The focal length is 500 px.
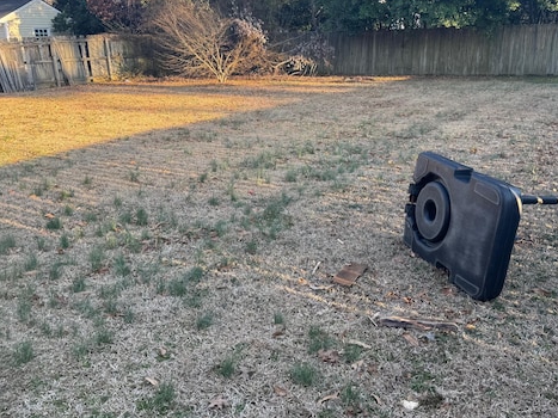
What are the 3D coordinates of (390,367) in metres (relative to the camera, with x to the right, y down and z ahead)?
(0.59, 0.84, 2.66)

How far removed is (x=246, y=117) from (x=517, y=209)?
8554 millimetres

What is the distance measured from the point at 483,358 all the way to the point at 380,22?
20027 mm

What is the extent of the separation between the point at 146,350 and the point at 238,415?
780mm

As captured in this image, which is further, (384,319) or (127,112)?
(127,112)

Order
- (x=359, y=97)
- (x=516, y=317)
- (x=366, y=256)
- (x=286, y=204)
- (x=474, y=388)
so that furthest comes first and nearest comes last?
(x=359, y=97) → (x=286, y=204) → (x=366, y=256) → (x=516, y=317) → (x=474, y=388)

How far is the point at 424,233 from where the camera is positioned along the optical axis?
12.1 feet

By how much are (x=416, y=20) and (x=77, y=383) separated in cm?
2007

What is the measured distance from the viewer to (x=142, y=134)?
30.1ft

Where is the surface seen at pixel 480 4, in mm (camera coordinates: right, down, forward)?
(7572, -7680, 18556)

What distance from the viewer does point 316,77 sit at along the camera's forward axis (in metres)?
20.6

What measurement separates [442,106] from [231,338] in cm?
1034

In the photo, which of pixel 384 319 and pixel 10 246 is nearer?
pixel 384 319

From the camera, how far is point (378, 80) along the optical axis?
19.0 m

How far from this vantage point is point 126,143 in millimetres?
8343

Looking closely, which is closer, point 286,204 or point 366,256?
point 366,256

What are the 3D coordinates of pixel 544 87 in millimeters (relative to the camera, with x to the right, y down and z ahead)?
(8032, -3672, 14896)

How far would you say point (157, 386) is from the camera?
102 inches

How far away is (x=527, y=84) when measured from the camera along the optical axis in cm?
1613

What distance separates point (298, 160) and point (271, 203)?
1918 mm

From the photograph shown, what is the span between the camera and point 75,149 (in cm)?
801

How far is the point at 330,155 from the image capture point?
7.26m

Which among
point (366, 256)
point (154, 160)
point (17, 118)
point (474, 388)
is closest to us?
point (474, 388)
